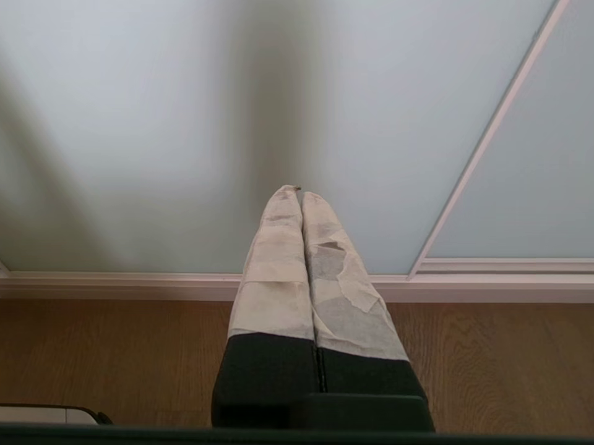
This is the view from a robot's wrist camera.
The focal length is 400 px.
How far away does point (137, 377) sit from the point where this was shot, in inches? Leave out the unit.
28.2
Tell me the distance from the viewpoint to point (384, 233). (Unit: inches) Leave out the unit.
27.2
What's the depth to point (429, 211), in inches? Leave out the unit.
25.5
